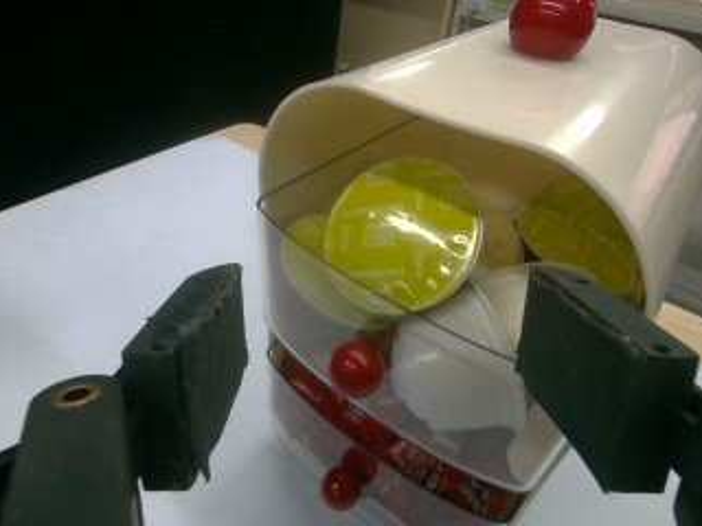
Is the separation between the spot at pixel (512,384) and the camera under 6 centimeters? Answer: no
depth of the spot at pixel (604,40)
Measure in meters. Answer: 0.179 meters
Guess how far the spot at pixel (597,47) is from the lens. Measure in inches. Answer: 6.7 inches
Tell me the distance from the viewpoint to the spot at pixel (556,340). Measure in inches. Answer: 3.4 inches
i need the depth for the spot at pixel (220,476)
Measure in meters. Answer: 0.252 meters
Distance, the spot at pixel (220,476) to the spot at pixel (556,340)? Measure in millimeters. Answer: 221 millimeters
